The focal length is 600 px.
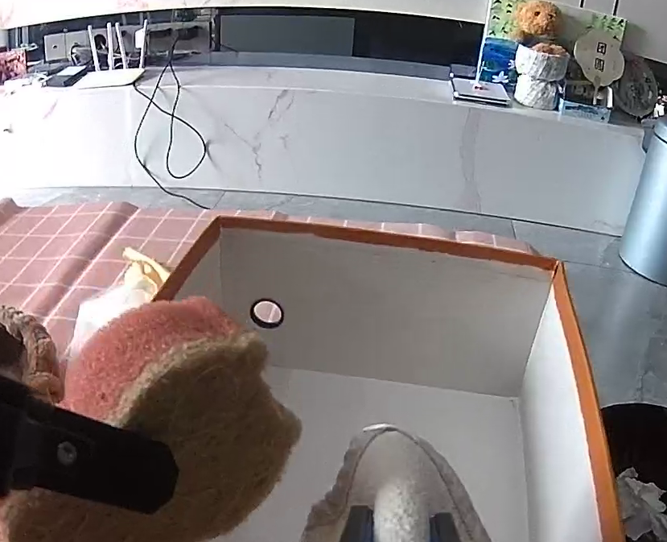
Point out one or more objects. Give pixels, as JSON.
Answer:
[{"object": "white towel", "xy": [402, 510]}, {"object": "sponge", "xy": [189, 437]}]

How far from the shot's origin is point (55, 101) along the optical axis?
163.4cm

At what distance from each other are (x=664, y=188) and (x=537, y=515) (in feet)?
4.19

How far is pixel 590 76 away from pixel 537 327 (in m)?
1.42

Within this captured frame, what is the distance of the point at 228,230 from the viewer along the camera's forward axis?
37.8 cm

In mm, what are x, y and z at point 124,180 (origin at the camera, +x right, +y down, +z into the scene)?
(-632, -289, 1746)

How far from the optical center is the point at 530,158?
5.087 ft

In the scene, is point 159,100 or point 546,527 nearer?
point 546,527

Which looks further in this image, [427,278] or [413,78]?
[413,78]

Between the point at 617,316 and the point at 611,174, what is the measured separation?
1.541 ft

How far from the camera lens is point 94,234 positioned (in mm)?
611

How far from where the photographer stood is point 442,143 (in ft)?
5.16

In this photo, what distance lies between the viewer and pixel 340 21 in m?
1.70

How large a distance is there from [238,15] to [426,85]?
613mm

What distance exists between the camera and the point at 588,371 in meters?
0.27

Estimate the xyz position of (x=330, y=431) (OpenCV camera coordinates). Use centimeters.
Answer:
(-0.3, 10.2, 37.9)

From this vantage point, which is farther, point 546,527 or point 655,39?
point 655,39

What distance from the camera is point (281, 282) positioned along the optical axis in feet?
1.29
